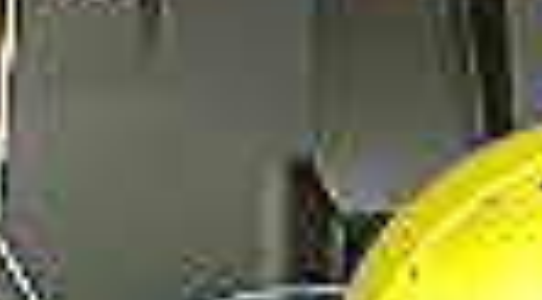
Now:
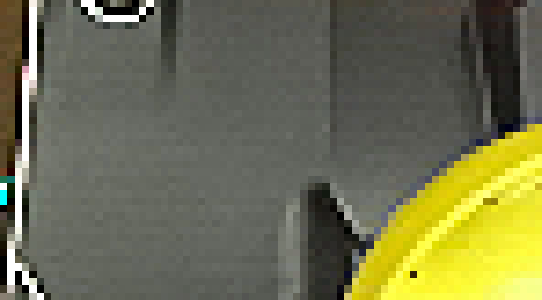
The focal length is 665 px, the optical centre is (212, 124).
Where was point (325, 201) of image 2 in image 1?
[310, 179]
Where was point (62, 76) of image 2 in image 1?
[40, 49]
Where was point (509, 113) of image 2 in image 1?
[498, 85]
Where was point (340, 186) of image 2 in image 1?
[325, 163]
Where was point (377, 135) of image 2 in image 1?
[362, 107]
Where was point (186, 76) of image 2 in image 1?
[167, 47]
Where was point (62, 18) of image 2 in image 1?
out of view
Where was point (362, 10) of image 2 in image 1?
out of view
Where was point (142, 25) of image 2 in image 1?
out of view
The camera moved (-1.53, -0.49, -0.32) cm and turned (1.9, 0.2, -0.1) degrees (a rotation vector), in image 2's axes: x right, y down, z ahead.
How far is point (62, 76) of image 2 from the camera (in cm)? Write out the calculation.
Same point in image 1: (40, 49)
Lens distortion: small
Corrected for the turn = (40, 49) rotated by (-1.9, -0.2, 0.1) degrees = (38, 71)
Disparity in x = 38 - 62 = -24 px
Pixels from centre = 38 - 212 = -174 px
Depth = (focal length · move right - pixels from centre · move ahead) / disparity = (665 · (-1.53) - (-174) · (-0.32)) / (-24) = (-1017.45 - 55.68) / (-24) = -1073.13 / (-24) = 44.7 cm
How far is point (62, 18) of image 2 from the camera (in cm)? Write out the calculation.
Same point in image 1: out of view, so can't triangulate
Depth by eye ≈ 45.1 cm
